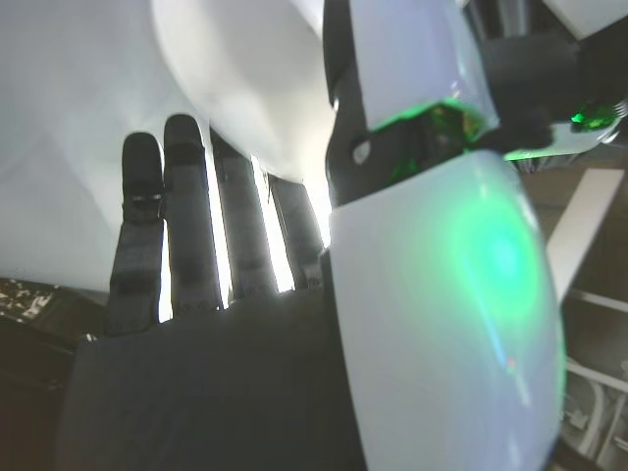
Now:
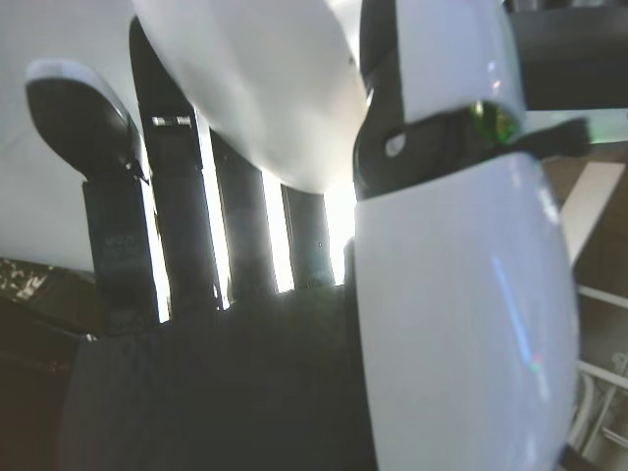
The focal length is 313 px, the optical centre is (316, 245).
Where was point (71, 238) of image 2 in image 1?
[75, 257]
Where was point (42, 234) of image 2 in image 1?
[48, 253]
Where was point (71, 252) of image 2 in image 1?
[77, 270]
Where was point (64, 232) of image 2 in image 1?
[69, 251]
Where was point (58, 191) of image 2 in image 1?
[63, 213]
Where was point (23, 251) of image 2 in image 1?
[29, 271]
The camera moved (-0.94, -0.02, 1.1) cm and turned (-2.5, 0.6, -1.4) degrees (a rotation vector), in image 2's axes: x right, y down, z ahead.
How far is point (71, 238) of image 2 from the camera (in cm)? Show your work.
Match in image 1: (75, 257)
Lens distortion: too large to triangulate
Depth by eye: about 36.7 cm
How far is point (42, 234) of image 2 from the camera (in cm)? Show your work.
Match in image 1: (48, 253)
Lens distortion: too large to triangulate
Depth by eye: about 34.8 cm
